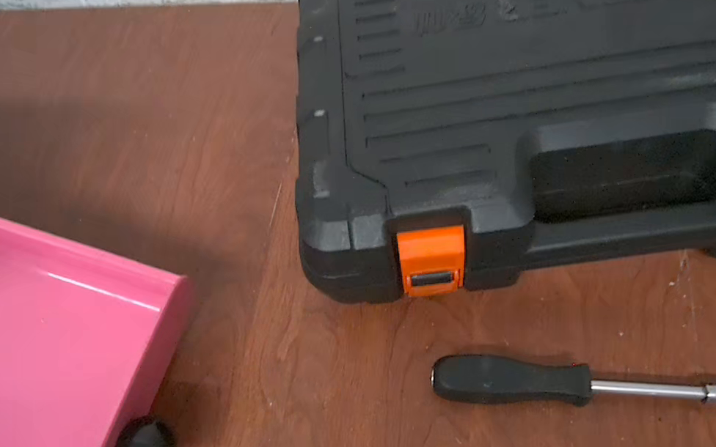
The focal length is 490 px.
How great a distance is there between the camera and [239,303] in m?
0.34

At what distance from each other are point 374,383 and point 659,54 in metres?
0.25

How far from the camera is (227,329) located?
327 mm

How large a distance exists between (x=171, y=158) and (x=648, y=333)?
37.7 cm

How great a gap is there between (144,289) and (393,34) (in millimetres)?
218

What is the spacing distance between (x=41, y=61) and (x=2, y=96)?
0.165 feet

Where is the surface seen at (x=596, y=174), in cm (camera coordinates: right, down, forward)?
(13.4, -2.5, 27.5)

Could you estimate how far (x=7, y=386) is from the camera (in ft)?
0.90

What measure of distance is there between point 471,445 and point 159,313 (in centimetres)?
18.5

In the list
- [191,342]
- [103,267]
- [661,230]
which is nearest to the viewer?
[661,230]

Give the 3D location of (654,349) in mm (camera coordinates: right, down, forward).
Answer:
(176, 70, 276)

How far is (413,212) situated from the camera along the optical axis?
259 mm

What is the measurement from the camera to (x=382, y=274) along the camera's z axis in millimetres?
276

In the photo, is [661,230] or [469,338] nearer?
[661,230]

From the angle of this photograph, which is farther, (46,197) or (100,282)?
(46,197)

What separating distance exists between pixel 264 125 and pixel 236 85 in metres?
0.06

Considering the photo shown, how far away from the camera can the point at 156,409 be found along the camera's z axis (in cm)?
30.3

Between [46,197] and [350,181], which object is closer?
[350,181]

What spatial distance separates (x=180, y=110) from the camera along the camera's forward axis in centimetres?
46.4

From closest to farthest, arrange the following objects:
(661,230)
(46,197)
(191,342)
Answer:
(661,230) → (191,342) → (46,197)

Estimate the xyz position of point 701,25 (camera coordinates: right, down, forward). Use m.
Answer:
(0.209, -0.110, 0.304)

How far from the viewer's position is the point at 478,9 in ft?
1.13

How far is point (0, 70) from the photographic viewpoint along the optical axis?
0.54 meters
